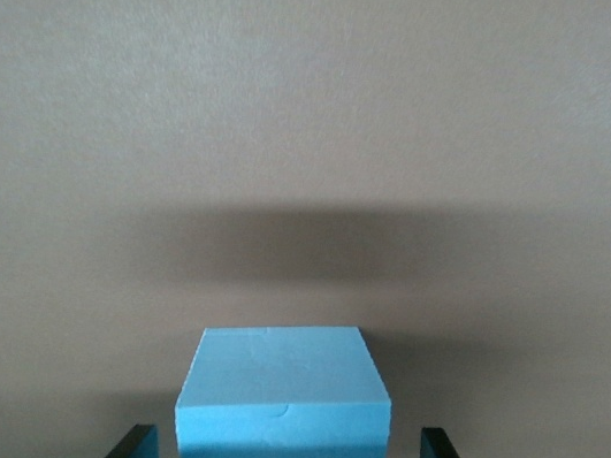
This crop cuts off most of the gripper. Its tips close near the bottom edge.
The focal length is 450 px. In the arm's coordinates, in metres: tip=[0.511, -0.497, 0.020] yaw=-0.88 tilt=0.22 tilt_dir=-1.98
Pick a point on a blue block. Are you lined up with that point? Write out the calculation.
Blue block: pixel (282, 429)
Going straight down, the gripper lands at: (290, 435)
Gap right in the image: about -0.003 m
Gap up in the image: about 0.027 m
Image right, in the arm's axes = (cos(yaw), sin(yaw)) = (cos(-0.88), sin(-0.88)) = (0.637, -0.771)
Image up, in the arm's axes = (-sin(yaw), cos(yaw)) = (0.771, 0.637)
Move = gap right * image right + gap up * image up = -0.003 * (0.637, -0.771) + 0.027 * (0.771, 0.637) = (0.019, 0.020) m
Goal = tip + move = (0.511, -0.497) + (0.019, 0.020) = (0.530, -0.477) m
Distance to move = sqrt(0.019^2 + 0.020^2) = 0.028 m
Lined up (within 0.02 m)? 0.028 >= 0.02, so no
